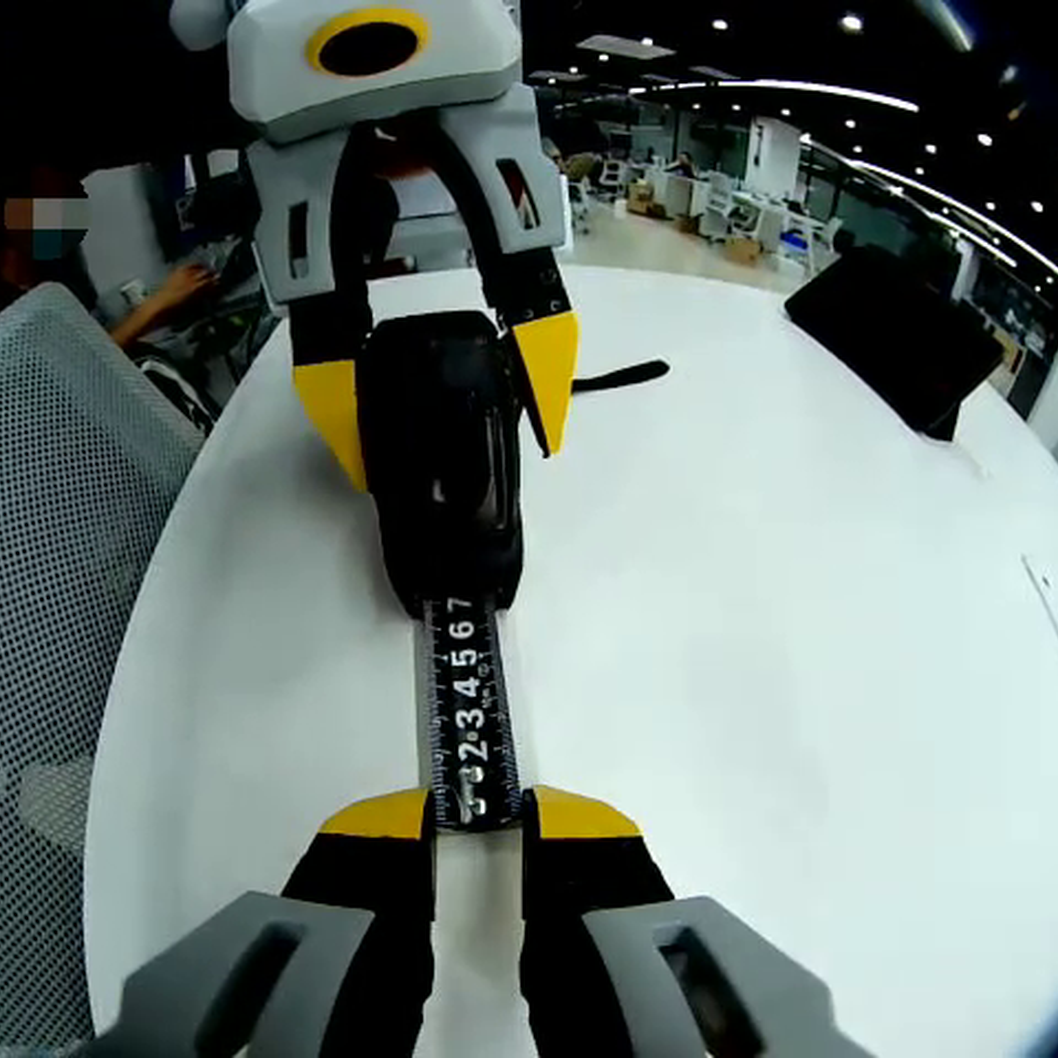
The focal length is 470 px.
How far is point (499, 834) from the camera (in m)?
0.118
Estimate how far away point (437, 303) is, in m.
0.403
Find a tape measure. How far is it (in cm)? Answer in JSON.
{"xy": [459, 651], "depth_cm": 14.5}
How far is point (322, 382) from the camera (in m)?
0.140
